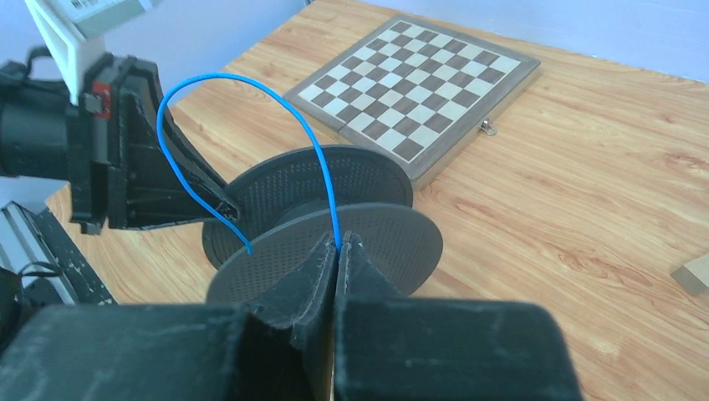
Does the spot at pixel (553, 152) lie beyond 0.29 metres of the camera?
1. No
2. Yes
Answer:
2
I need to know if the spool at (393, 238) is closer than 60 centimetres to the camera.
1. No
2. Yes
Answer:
2
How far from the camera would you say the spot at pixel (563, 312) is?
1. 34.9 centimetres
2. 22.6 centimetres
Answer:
1
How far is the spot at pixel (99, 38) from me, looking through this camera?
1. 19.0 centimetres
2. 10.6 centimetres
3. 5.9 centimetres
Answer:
1
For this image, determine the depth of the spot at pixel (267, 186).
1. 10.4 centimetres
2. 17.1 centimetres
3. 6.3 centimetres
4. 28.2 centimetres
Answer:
4
